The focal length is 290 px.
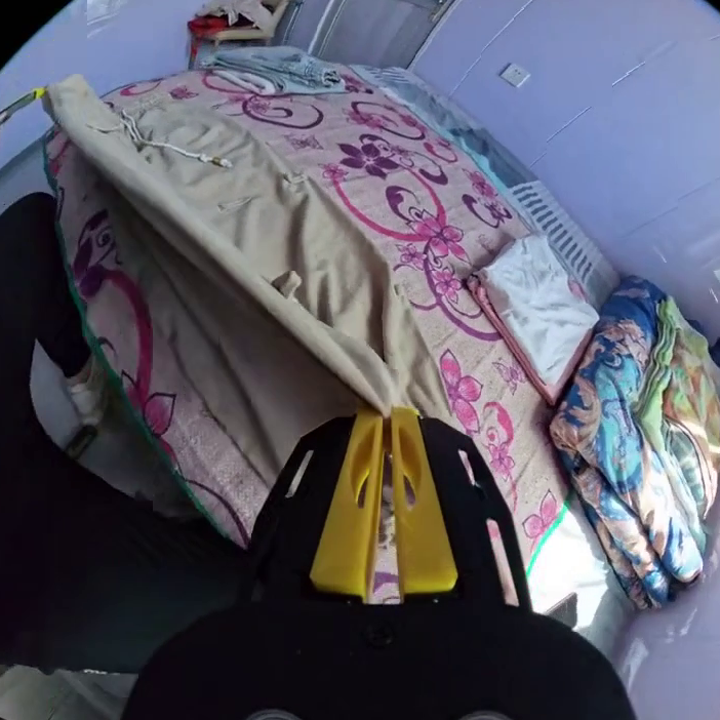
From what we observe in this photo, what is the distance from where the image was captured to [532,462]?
438 millimetres

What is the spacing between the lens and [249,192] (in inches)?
17.44

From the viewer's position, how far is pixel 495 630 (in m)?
0.03

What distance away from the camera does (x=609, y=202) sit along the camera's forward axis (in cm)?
89.6

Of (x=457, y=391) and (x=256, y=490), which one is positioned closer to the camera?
(x=256, y=490)

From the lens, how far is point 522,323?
50.0 centimetres

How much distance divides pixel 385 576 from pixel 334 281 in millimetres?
396

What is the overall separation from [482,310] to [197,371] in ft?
1.62

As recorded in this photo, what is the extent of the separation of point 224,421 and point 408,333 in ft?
0.87

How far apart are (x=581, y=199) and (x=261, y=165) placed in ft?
4.39

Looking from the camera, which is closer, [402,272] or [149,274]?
[149,274]

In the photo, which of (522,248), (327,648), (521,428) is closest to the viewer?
(327,648)

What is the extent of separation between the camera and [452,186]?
0.68 meters

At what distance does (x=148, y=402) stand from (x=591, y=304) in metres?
1.16

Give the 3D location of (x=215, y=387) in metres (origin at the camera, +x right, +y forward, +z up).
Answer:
(-0.168, 0.316, -0.027)

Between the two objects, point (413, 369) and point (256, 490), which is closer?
point (256, 490)

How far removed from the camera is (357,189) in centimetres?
53.8

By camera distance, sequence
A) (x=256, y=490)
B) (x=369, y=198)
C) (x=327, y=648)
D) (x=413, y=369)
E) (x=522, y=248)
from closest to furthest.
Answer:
(x=327, y=648) → (x=256, y=490) → (x=413, y=369) → (x=369, y=198) → (x=522, y=248)

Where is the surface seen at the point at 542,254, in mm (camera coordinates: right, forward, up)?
(448, 625, 284)

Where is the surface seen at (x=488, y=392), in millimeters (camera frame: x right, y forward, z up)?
(221, 463, -51)

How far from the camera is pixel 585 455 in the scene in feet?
1.32

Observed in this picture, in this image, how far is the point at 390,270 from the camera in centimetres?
41.9

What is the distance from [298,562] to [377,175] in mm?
697
